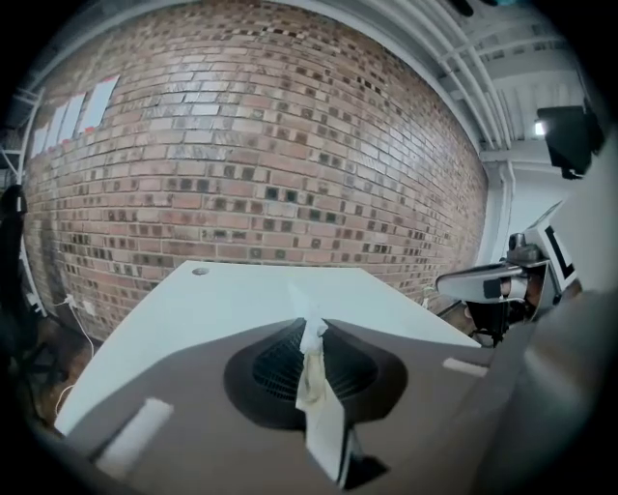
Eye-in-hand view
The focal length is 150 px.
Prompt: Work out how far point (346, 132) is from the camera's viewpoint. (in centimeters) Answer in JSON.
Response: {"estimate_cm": 55}

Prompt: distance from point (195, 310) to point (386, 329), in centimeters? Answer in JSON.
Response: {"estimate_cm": 44}

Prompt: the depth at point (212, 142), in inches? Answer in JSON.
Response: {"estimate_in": 16}

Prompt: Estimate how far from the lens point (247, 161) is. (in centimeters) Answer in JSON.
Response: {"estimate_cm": 47}

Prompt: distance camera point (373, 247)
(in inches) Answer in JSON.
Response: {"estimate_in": 30}

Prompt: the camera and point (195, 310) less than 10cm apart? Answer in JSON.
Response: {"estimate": false}

